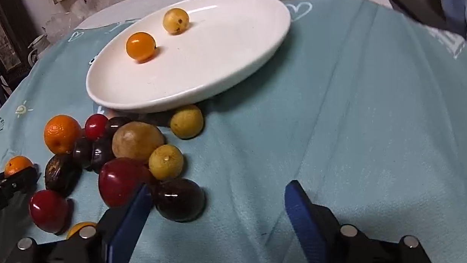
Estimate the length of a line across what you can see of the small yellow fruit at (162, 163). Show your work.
True size ≈ 2.6 cm
Opposite edges: (149, 168), (183, 156)
Size in pixels = √((183 - 149)² + (168 - 156)²) = 36 px
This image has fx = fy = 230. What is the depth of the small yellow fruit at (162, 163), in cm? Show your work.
Depth = focal length × true size / size in pixels = 230 × 2.6 / 36 = 16.6 cm
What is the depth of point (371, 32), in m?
0.189
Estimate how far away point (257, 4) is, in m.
0.284
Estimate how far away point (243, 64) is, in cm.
17.8
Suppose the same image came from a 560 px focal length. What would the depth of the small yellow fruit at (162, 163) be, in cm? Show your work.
Depth = focal length × true size / size in pixels = 560 × 2.6 / 36 = 40.4 cm
